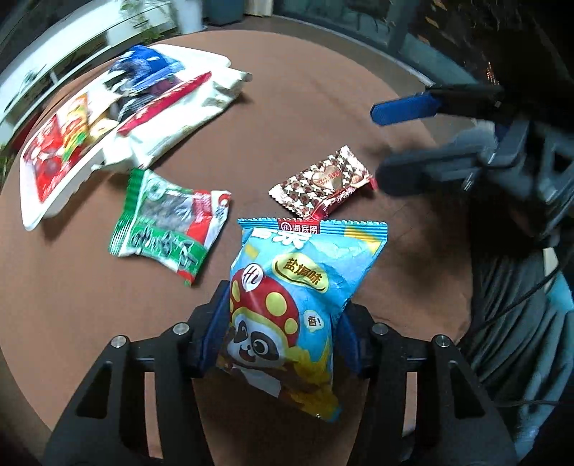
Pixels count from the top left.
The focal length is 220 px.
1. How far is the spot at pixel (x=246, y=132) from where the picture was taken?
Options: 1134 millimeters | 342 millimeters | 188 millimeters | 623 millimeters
188 millimeters
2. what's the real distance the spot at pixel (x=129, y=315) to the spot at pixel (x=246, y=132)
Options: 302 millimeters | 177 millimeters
177 millimeters
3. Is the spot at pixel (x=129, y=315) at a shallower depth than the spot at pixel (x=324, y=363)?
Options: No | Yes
No
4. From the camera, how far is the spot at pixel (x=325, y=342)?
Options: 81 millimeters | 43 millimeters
81 millimeters
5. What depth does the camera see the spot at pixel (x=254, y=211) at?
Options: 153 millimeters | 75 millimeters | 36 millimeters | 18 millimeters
153 millimeters
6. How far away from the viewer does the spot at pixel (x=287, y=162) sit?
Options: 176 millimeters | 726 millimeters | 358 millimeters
176 millimeters
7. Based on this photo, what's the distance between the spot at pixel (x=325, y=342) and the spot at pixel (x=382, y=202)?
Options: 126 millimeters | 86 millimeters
126 millimeters
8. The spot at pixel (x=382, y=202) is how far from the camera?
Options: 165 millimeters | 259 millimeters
165 millimeters
